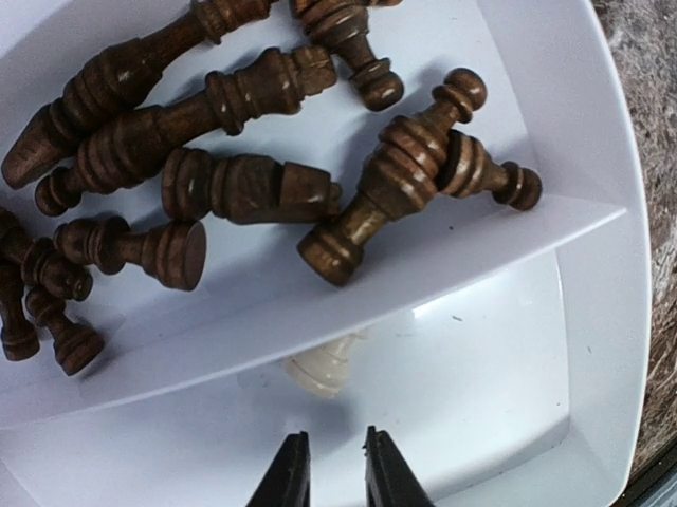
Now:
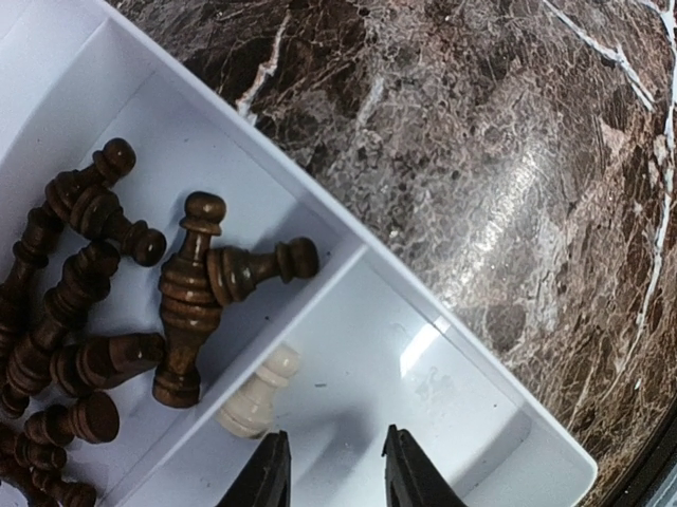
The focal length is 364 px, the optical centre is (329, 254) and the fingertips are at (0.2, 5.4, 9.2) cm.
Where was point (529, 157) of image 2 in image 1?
out of view
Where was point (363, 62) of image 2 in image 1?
[612, 11]
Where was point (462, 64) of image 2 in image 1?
[668, 57]
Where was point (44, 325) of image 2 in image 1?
[189, 108]
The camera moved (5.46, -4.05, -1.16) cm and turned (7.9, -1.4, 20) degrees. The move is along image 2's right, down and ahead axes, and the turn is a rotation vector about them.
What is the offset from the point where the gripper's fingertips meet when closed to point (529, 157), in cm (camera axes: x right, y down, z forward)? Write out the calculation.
Match in image 1: out of view, so can't triangulate
Estimated depth ≈ 10.3 cm
Right of the camera ≈ 6.5 cm
Down from the camera ≈ -3.2 cm
From the fingertips = (right, down, depth) - fingertips = (6.5, -3.2, 10.3) - (0.2, 5.4, 9.2) = (6.3, -8.6, 1.1) cm
Is that point where the fingertips would close? no
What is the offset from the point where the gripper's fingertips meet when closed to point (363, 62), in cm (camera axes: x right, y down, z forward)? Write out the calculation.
Match in image 1: (612, 11)
Lens distortion: too large to triangulate
Estimated depth ≈ 9.8 cm
Right of the camera ≈ 1.0 cm
Down from the camera ≈ -5.7 cm
From the fingertips = (right, down, depth) - fingertips = (1.0, -5.7, 9.8) - (0.2, 5.4, 9.2) = (0.8, -11.1, 0.6) cm
Is that point where the fingertips would close? no
